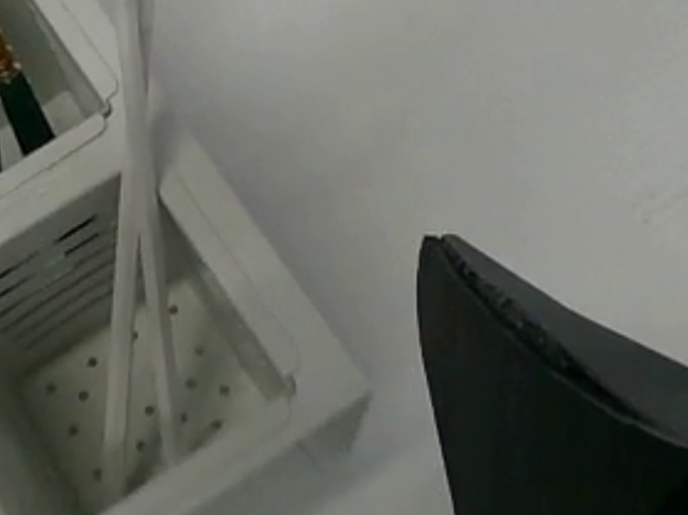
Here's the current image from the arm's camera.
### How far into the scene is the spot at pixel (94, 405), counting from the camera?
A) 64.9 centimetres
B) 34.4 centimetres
B

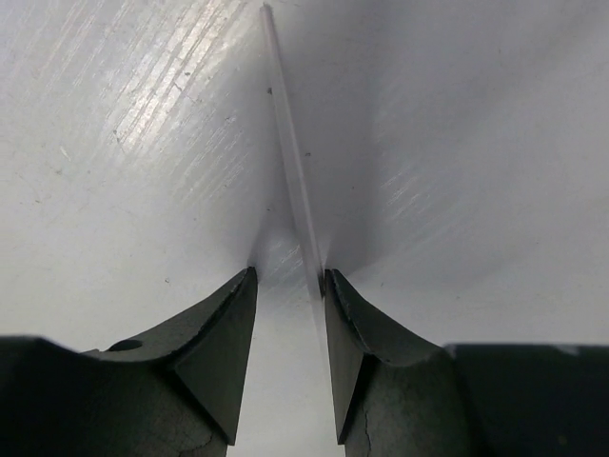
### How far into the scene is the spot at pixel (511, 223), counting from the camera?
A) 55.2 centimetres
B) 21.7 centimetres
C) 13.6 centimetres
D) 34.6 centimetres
C

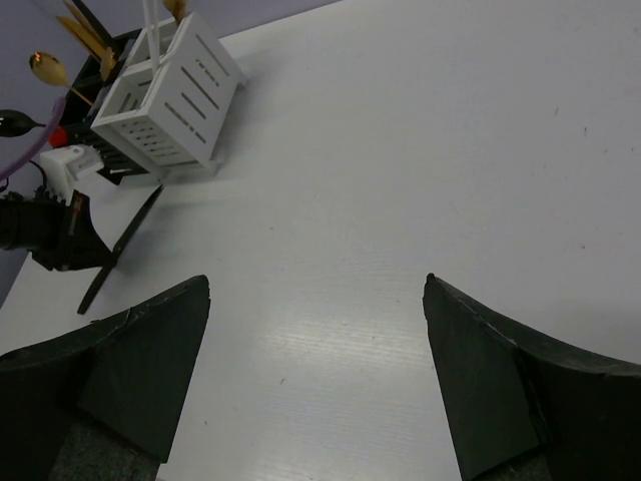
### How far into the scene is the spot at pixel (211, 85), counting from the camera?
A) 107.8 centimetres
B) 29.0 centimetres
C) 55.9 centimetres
C

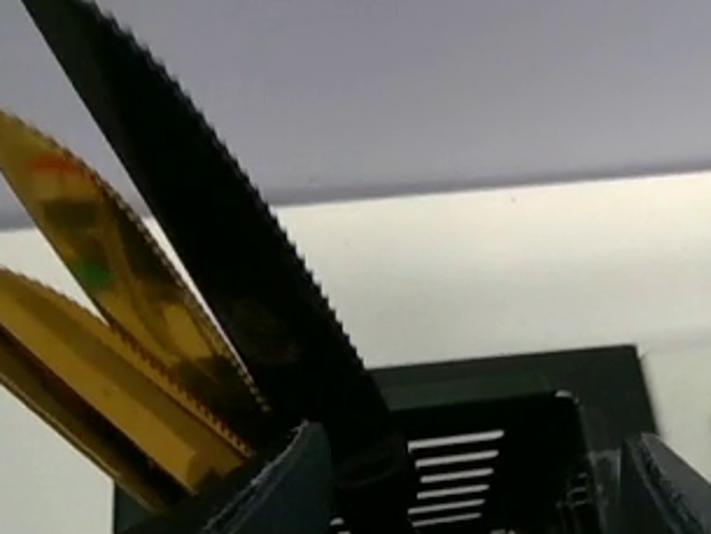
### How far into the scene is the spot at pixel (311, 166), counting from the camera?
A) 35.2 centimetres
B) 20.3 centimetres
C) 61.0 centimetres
A

